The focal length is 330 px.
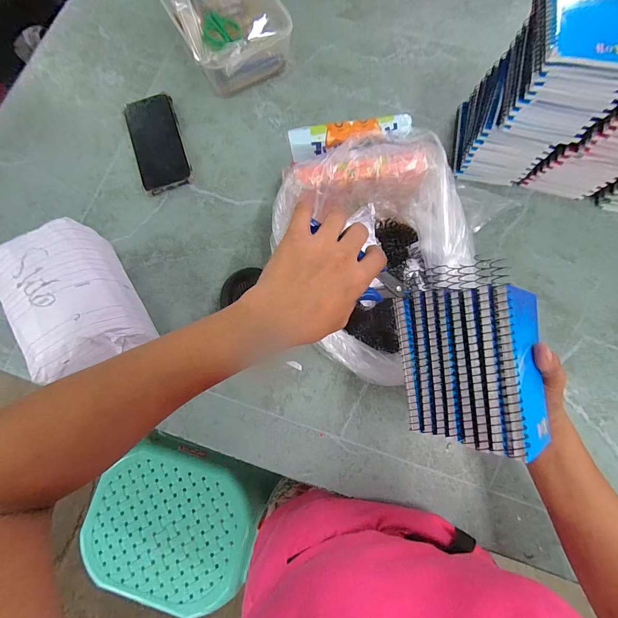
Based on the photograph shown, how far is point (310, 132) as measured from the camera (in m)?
0.40

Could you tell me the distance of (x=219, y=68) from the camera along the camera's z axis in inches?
20.17

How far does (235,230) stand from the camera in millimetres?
499

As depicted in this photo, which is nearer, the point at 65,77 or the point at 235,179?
the point at 235,179

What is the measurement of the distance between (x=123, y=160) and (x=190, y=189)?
13.0cm

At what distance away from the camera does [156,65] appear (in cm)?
58.1

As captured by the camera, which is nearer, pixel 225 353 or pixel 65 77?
pixel 225 353

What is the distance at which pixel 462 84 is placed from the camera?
0.54 meters

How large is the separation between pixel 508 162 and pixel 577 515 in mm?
420

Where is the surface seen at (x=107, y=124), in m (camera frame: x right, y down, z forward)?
(-0.343, -0.314, 0.559)

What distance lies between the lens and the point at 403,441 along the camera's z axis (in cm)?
42.2

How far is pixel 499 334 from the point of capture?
0.25 meters

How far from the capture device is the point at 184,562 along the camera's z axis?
63.2cm

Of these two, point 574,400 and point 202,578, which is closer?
point 574,400

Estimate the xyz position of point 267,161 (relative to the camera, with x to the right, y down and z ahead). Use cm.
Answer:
(-6.7, -23.8, 53.1)

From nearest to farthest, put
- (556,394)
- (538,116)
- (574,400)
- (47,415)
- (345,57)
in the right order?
(47,415)
(556,394)
(538,116)
(574,400)
(345,57)

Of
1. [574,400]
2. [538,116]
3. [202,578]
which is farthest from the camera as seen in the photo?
[202,578]

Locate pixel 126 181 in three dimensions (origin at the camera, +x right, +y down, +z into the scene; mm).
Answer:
(-296, -205, 530)

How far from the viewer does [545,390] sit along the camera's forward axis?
0.974ft

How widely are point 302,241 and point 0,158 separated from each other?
2.066 ft

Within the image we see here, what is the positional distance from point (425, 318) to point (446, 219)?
0.483 ft

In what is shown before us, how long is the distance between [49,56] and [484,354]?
883mm

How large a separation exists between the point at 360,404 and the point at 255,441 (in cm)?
14.4
